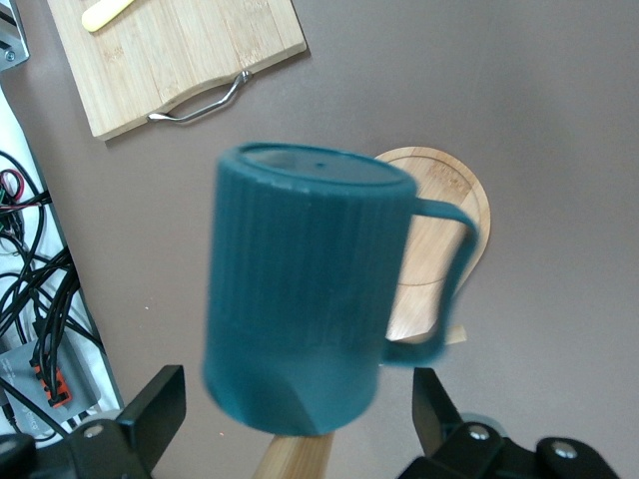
(1) Tell me the horizontal and vertical moves to align the end effector with the wooden cutting board at (163,52). Report lengths in centimeters.
Solution: Left 15.1 centimeters; up 23.5 centimeters
(2) By how much should the gripper move forward to bring its tips level with the wooden cutting board at (163,52), in centimeters?
Solution: 24.4 centimeters
(3) I need the distance between the fingertips and the cup. Report lengths in centimeters.
Solution: 8.1 centimeters
